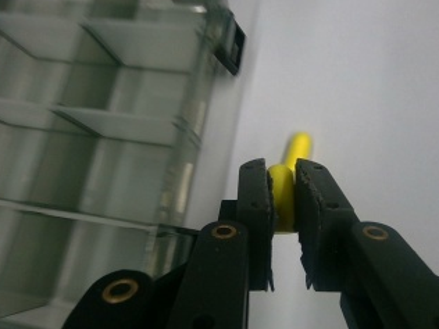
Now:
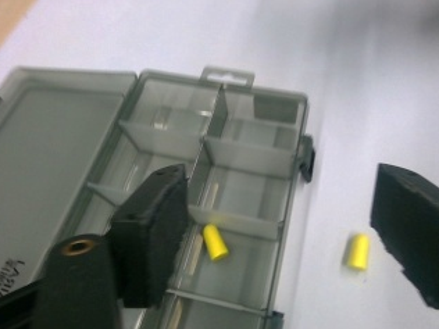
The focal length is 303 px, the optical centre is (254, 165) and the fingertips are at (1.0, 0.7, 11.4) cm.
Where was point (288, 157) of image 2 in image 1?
[191, 36]
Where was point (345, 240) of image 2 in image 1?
[284, 143]
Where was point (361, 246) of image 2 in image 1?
[300, 148]
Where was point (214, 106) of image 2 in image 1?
out of view
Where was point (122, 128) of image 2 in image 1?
out of view
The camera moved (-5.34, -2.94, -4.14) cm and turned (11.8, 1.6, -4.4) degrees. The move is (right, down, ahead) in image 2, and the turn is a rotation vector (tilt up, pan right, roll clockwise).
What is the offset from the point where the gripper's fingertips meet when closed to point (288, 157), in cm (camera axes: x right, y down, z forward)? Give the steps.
Match in image 1: (191, 36)
Lens distortion: small
With the camera's turn undone = (191, 36) rotated by (-11.8, -1.6, 4.4) degrees = (194, 100)
Parallax in x = 194 - 288 = -94 px
Pixels from centre = 194 - 254 = -60 px
Depth = (focal length * move right - pixels from centre * move ahead) / parallax = (303 * (-5.34) - (-60) * (-4.14)) / (-94) = (-1618.02 - 248.4) / (-94) = -1866.42 / (-94) = 19.9 cm
Right of the camera = (x - centre x) * depth / focal length = (288 - 254) * 19.9 / 303 = 2.2 cm
Down from the camera = (y - centre y) * depth / focal length = (157 - 165) * 19.9 / 303 = -0.5 cm
From the fingertips = (right, down, depth) - fingertips = (2.2, -0.5, 19.9) - (1.0, 0.7, 11.4) = (1.2, -1.2, 8.5) cm
Between the fingers? no
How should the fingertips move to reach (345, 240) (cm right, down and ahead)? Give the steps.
Match in image 1: (284, 143)
Lens distortion: small
With the camera's turn undone = (284, 143) rotated by (-11.8, -1.6, 4.4) degrees = (275, 208)
Parallax in x = 275 - 345 = -70 px
Pixels from centre = 275 - 254 = 21 px
Depth = (focal length * move right - pixels from centre * move ahead) / parallax = (303 * (-5.34) - 21 * (-4.14)) / (-70) = (-1618.02 - (-86.94)) / (-70) = -1531.08 / (-70) = 21.9 cm
Right of the camera = (x - centre x) * depth / focal length = (345 - 254) * 21.9 / 303 = 6.6 cm
Down from the camera = (y - centre y) * depth / focal length = (240 - 165) * 21.9 / 303 = 5.4 cm
From the fingertips = (right, down, depth) - fingertips = (6.6, 5.4, 21.9) - (1.0, 0.7, 11.4) = (5.6, 4.7, 10.5) cm
Between the fingers? no
